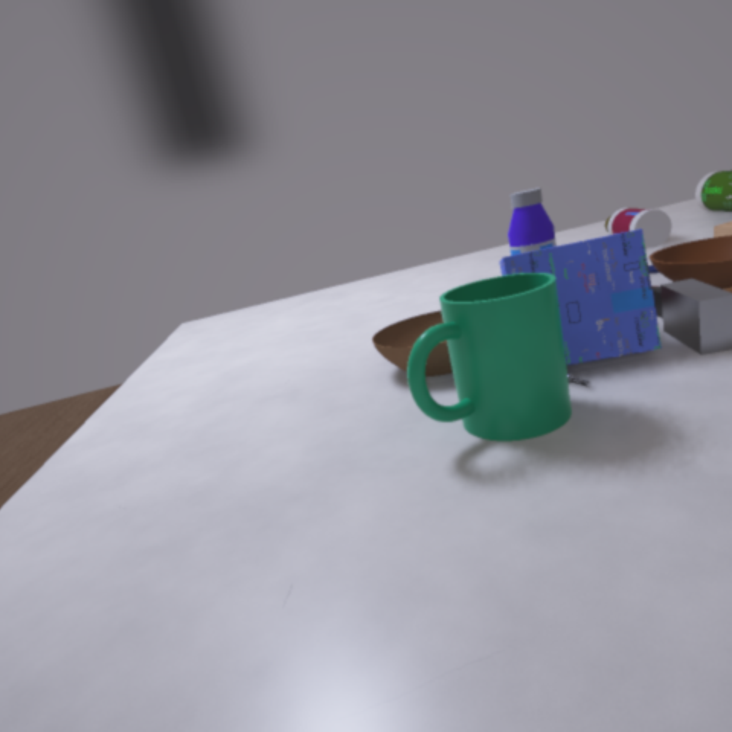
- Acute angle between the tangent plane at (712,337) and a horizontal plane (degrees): 90
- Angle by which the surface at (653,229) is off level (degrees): 90
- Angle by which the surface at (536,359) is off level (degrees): 90
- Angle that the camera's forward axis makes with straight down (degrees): 73
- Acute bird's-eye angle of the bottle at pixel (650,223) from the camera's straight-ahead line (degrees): 5
